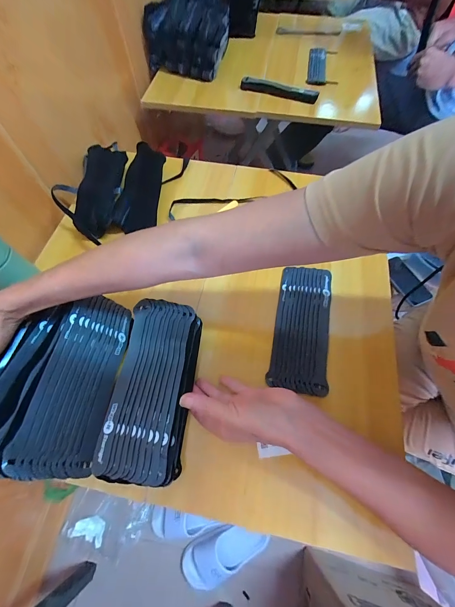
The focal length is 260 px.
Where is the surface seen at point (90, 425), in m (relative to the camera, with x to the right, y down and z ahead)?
(-0.158, 0.141, 0.300)

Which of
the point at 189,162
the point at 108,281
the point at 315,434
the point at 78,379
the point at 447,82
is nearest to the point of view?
the point at 315,434

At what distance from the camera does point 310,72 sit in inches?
31.89

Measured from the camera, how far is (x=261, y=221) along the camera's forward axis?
22.4cm

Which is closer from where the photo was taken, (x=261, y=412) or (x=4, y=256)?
(x=261, y=412)

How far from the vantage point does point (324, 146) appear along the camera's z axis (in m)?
1.18

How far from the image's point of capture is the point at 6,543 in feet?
2.35

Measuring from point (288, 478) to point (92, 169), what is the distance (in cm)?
58.5

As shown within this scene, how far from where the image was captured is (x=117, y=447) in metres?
0.27

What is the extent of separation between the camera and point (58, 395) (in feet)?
0.95

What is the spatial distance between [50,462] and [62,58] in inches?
35.30

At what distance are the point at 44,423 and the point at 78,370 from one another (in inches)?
2.39

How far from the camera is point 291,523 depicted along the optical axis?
0.29 metres

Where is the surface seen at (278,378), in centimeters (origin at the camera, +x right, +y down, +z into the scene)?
(7.0, 10.3, 35.7)

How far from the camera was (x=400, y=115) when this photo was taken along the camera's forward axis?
84.5 centimetres

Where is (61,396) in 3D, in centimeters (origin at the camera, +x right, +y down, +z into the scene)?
(-18.5, 10.4, 29.0)

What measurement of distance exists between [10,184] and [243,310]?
0.40 metres

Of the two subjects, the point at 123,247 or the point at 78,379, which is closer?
the point at 123,247

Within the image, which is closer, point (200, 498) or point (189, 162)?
point (200, 498)

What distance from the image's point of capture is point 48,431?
0.886ft

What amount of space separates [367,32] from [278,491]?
1516 millimetres

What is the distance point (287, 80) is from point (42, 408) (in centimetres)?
133.3

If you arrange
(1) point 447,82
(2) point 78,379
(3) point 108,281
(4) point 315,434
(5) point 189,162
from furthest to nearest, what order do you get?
1. (1) point 447,82
2. (5) point 189,162
3. (2) point 78,379
4. (3) point 108,281
5. (4) point 315,434
